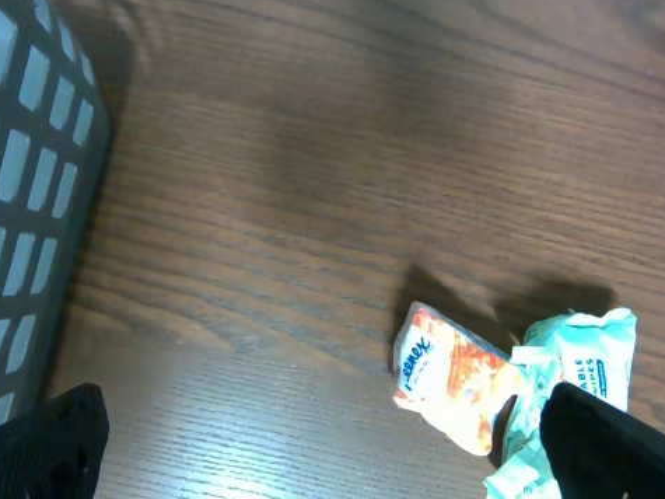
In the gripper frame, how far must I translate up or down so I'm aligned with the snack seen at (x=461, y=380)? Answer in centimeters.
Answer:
7.9 cm down
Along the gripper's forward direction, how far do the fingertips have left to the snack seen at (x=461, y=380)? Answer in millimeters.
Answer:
95 mm
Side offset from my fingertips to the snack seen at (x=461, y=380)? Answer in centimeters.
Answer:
6.6 cm right
